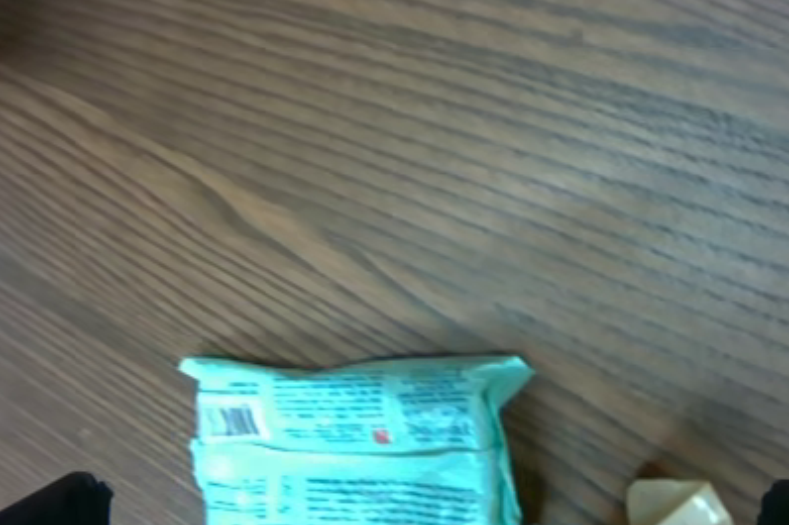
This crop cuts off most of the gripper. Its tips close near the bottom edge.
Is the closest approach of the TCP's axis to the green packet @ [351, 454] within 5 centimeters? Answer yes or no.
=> no
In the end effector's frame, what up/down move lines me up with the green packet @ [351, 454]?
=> 7.0 centimeters down
